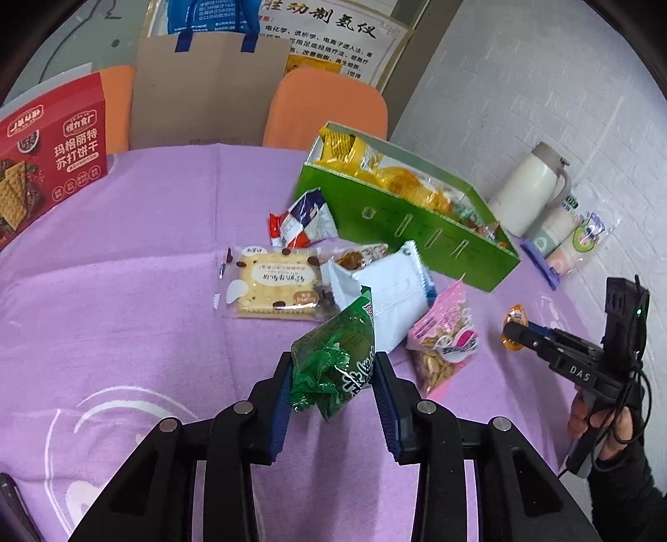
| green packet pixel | (334, 359) |
